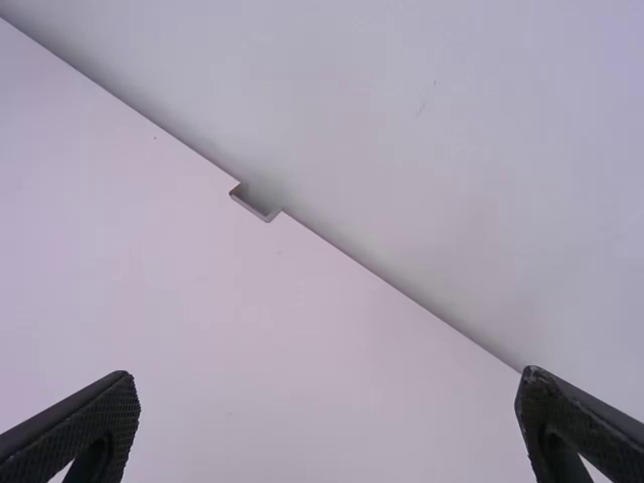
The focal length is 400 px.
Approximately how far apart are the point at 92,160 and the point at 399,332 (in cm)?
40.9

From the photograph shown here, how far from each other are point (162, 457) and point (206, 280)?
0.17 m

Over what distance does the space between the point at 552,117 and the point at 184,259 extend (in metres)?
0.37

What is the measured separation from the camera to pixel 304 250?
0.48 metres

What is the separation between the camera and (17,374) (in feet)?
1.01

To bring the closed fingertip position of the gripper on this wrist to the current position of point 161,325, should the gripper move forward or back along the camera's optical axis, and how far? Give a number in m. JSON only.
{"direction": "forward", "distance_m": 0.275}

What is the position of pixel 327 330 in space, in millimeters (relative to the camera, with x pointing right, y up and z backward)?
(5, -91, -428)

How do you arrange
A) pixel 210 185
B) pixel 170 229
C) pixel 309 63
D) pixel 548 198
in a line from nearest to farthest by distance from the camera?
pixel 548 198 < pixel 309 63 < pixel 170 229 < pixel 210 185

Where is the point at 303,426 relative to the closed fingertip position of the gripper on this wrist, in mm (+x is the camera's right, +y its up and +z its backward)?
(-19, -130, -264)

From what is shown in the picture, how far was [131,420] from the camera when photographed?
93 millimetres

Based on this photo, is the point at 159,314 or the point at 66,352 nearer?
the point at 66,352

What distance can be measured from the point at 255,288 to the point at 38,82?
1.280 ft

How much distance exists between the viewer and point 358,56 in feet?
1.20

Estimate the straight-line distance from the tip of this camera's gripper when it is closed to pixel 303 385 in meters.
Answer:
0.30

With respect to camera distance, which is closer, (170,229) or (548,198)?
(548,198)

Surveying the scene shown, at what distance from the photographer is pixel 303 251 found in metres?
0.48

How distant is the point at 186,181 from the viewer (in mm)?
484

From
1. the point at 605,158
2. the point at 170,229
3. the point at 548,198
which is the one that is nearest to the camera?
the point at 605,158

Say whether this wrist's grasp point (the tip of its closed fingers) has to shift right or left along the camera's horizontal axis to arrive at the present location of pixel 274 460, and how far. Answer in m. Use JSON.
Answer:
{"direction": "left", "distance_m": 0.043}

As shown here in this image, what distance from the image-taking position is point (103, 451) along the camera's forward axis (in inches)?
3.27

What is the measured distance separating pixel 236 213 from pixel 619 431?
0.45 metres

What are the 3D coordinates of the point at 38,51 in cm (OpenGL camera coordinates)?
(-38.5, 26.3, -52.8)

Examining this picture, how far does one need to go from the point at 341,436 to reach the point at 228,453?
104 millimetres

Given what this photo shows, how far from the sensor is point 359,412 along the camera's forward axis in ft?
1.27

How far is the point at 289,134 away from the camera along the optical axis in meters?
0.46

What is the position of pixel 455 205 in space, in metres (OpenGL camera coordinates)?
(0.137, 0.042, -0.410)

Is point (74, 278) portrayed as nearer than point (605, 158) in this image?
No
